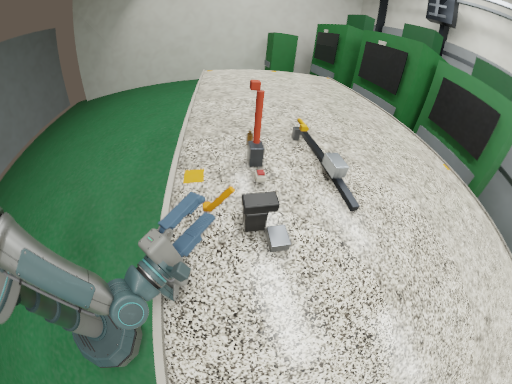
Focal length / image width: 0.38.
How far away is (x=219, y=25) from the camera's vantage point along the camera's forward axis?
394.1 centimetres

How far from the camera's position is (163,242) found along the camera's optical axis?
0.953 feet

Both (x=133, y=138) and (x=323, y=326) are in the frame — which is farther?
(x=133, y=138)

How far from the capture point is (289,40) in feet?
12.733

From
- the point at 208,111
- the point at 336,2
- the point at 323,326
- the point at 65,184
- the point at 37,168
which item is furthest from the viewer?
the point at 336,2

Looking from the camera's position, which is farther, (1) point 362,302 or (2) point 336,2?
(2) point 336,2

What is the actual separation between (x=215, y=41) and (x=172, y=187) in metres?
5.722

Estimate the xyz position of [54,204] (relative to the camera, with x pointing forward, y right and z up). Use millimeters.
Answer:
(1417, -2413, -150)

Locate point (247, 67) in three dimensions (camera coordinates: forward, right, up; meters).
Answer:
(5.042, -0.257, 3.771)

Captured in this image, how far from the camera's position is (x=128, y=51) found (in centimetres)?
376.1

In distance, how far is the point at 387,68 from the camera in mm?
1932

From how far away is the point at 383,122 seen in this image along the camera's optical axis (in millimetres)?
1261

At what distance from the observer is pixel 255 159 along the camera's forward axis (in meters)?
0.665

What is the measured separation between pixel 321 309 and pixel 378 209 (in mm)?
414

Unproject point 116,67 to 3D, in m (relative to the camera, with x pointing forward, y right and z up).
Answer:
(3.969, -4.265, 3.806)

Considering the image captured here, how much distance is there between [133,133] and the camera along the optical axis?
252.0 cm

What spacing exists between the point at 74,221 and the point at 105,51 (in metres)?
5.688

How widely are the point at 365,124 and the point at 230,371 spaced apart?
1.449 meters

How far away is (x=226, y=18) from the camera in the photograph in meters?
3.817

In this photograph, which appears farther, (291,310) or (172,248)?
(291,310)

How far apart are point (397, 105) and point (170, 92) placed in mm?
4708

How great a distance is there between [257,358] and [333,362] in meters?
0.161

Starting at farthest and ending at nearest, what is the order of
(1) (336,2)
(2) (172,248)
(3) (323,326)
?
(1) (336,2) > (3) (323,326) > (2) (172,248)
